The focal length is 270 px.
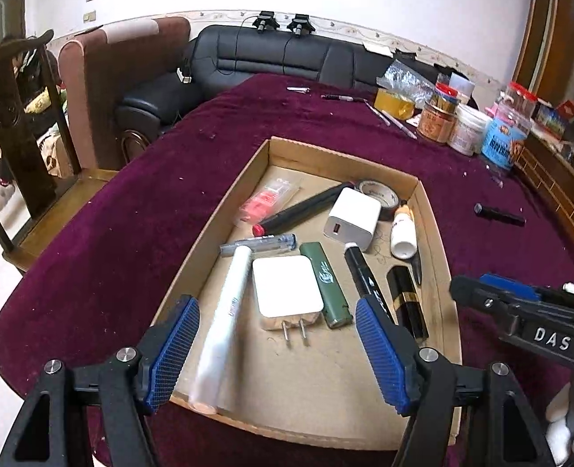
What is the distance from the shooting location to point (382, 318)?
3.80 inches

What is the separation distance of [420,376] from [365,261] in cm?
16.3

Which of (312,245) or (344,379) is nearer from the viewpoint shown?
(344,379)

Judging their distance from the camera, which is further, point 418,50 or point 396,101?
point 418,50

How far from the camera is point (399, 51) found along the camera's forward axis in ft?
4.24

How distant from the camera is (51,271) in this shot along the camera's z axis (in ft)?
0.56

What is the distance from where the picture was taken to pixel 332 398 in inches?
6.14

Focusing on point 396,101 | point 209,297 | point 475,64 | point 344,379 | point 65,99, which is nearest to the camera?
point 344,379

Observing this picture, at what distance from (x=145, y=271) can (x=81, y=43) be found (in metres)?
1.15

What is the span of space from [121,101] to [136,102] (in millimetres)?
105

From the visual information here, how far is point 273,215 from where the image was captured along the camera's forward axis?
0.828ft

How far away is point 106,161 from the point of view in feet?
3.65

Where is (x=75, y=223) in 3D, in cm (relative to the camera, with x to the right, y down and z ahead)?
(-21.3, -0.9, 21.4)

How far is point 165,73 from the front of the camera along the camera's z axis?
128.0cm

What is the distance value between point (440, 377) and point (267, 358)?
0.422 ft

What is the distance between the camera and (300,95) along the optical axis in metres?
0.58

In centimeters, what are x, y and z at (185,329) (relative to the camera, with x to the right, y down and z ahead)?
(-3.9, 3.7, 9.6)

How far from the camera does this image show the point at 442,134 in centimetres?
51.2

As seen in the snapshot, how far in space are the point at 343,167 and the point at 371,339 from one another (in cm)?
26.1

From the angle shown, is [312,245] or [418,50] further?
[418,50]

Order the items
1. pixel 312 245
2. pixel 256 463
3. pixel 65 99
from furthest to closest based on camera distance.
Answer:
pixel 65 99, pixel 312 245, pixel 256 463

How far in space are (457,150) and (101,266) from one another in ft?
2.26

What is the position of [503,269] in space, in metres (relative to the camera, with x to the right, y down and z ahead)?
(0.289, 0.048, 0.276)
